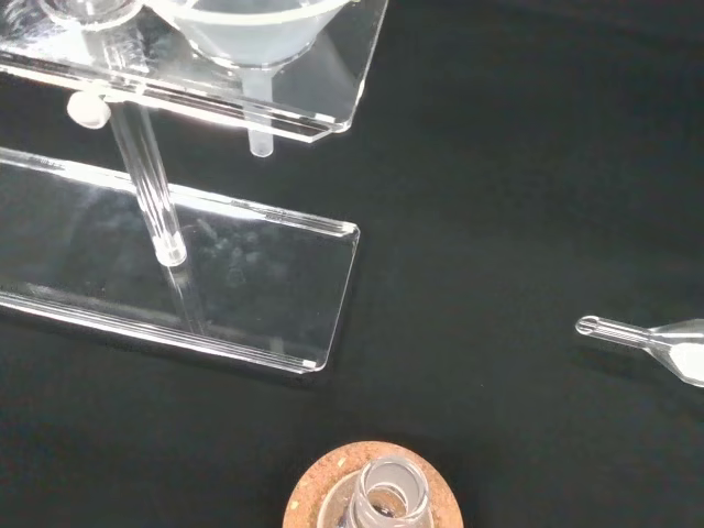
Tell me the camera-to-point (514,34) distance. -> 50.2 cm
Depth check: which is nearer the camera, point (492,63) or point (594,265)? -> point (594,265)
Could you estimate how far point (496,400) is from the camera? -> 35.2 cm
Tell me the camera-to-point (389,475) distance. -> 24.9 cm
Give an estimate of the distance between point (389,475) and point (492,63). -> 33.6 cm
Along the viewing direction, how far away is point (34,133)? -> 42.3 cm
